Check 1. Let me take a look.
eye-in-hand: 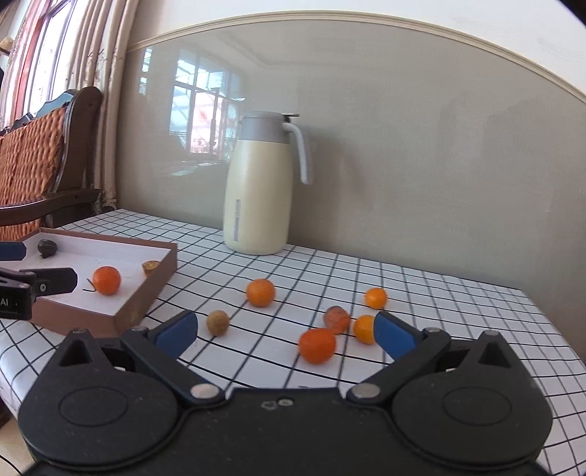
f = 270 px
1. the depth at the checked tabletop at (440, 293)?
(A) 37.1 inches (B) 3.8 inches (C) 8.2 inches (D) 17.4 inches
D
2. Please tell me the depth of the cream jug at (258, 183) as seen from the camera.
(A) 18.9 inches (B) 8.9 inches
A
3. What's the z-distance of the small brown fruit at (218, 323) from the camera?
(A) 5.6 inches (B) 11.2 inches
B
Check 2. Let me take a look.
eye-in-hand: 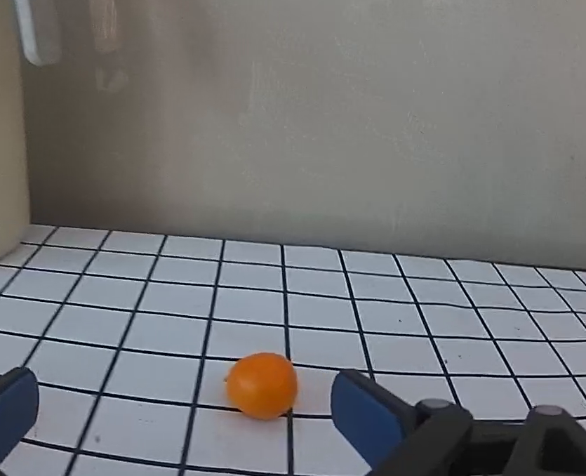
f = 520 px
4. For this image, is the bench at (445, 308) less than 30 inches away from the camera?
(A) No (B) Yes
B
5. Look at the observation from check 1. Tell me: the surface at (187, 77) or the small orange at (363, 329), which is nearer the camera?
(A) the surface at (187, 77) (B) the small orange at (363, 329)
B
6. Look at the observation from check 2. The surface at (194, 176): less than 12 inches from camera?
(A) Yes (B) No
B
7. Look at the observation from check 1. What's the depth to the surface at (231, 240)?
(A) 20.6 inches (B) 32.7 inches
A
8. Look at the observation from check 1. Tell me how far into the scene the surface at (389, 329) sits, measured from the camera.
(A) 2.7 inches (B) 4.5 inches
B
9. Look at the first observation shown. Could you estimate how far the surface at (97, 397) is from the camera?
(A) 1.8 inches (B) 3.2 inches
A
